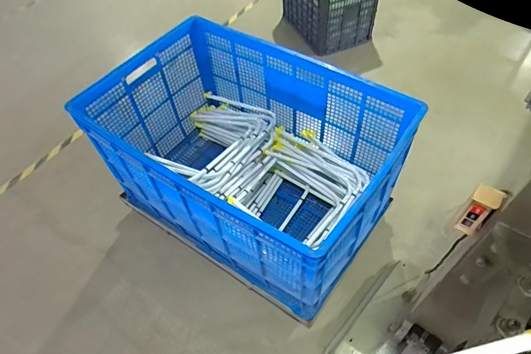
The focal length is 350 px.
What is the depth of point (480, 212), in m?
0.695
